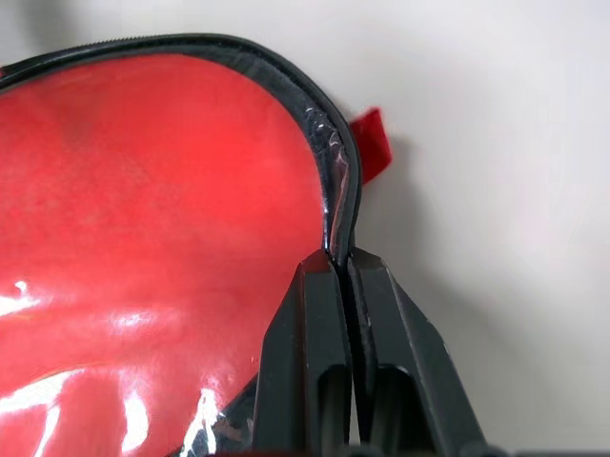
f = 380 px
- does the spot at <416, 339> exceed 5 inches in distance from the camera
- nope
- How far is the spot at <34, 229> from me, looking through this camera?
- approximately 5.7 inches
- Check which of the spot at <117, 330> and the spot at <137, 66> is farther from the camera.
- the spot at <137, 66>
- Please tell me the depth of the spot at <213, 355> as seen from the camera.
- approximately 4.2 inches
